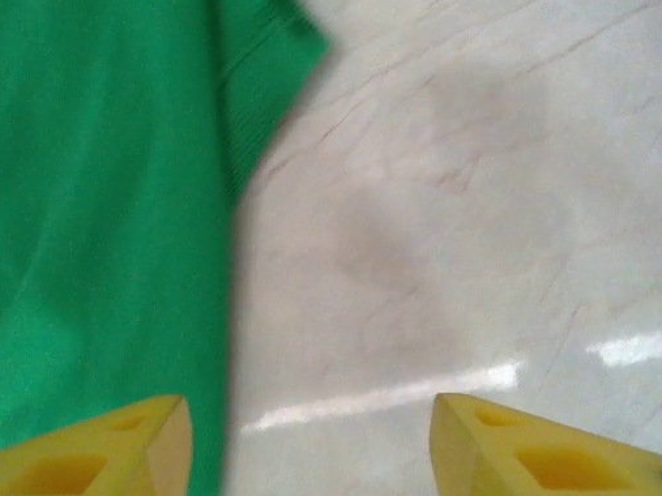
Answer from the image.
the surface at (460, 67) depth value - 13.2 cm
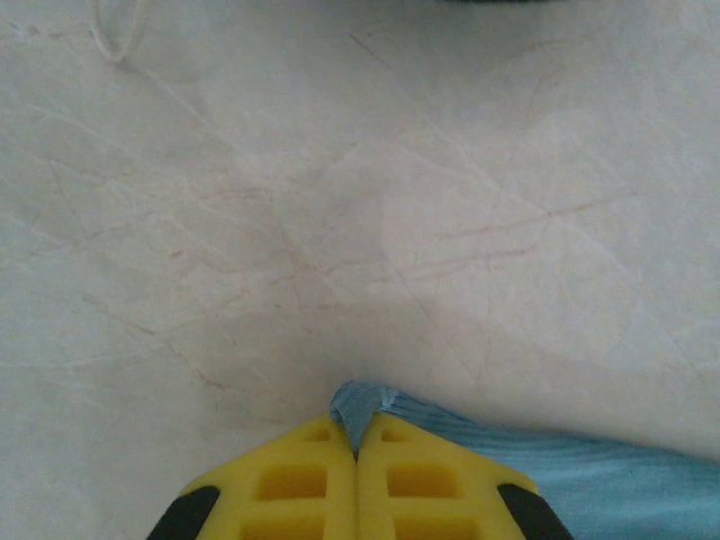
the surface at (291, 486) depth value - 7.2 cm
